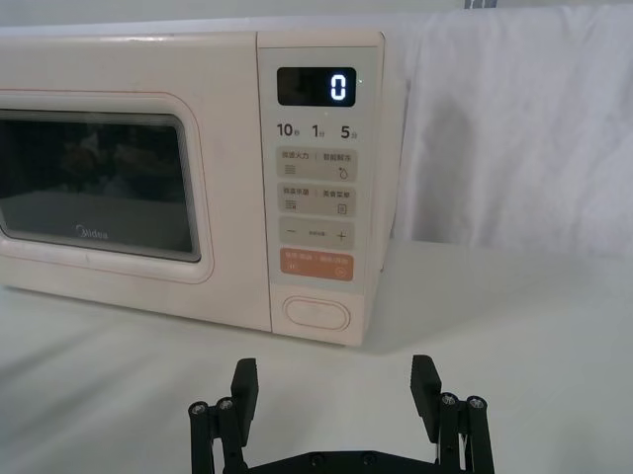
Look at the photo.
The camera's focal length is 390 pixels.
How far into the scene is the button seen at <316, 312>, counting from the camera?
It's roughly 324 mm from the lens.

Of the two, the spot at <133, 355> and the spot at <456, 286>, which is closest to the camera?
The spot at <133, 355> is the nearer one.

Camera distance of the spot at <557, 371>?
Roughly 322 mm.

Find out if the spot at <626, 178> is farther than 200 mm from the camera
yep

For this image, determine the depth of the spot at <569, 55>.
It's 503 mm away.

depth from camera for the spot at <356, 179>
It's about 270 mm away.

The spot at <209, 285> — depth?
About 343 mm from the camera.

dist the spot at <626, 178> to the button seen at <316, 312>?
Around 506 mm.

